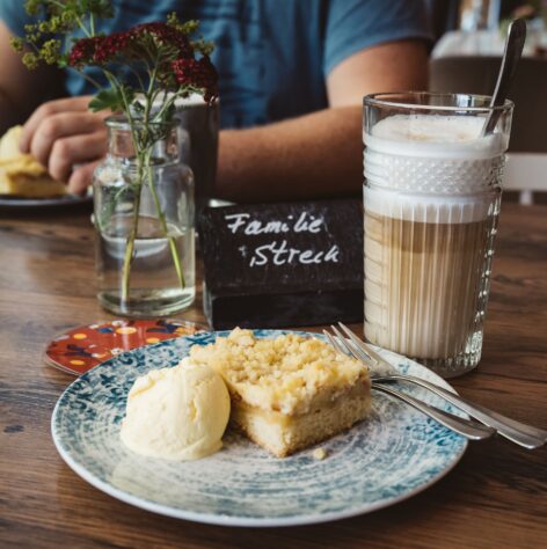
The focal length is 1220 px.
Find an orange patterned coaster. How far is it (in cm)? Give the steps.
Pixel: (110, 341)
Opposite edges: (44, 357), (203, 326)
Apparent size = √((203 - 44)² + (357 - 326)²) = 162 px
Physical size ≈ 9.4 cm
Distance from the camera = focal length × physical size / apparent size = 1220 × 9.4 / 162 = 70.8 cm
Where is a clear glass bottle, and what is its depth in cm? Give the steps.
Pixel: (144, 225)
Opposite edges: (139, 127), (148, 315)
Apparent size = √((148 - 139)² + (315 - 127)²) = 188 px
Physical size ≈ 11.8 cm
Distance from the camera = focal length × physical size / apparent size = 1220 × 11.8 / 188 = 76.6 cm
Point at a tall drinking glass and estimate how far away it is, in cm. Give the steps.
Pixel: (430, 222)
Opposite edges: (428, 366), (432, 95)
Apparent size = √((432 - 428)² + (366 - 95)²) = 271 px
Physical size ≈ 14.6 cm
Distance from the camera = focal length × physical size / apparent size = 1220 × 14.6 / 271 = 65.7 cm
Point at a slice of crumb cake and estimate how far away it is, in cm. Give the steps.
Pixel: (287, 388)
Opposite edges: (190, 356), (366, 414)
Apparent size = √((366 - 190)² + (414 - 356)²) = 185 px
Physical size ≈ 8.8 cm
Distance from the camera = focal length × physical size / apparent size = 1220 × 8.8 / 185 = 58.0 cm
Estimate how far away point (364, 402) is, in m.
0.59
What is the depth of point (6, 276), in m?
0.83
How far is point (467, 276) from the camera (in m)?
0.66
